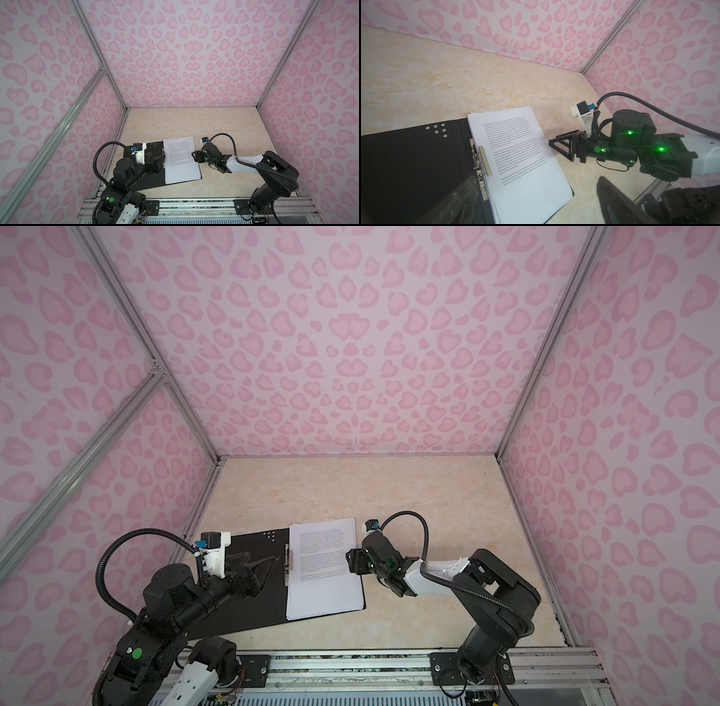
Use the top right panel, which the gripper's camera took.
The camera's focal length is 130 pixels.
The narrow silvery metal bar near (484, 161) sits 232 millimetres from the gripper's fingertips.
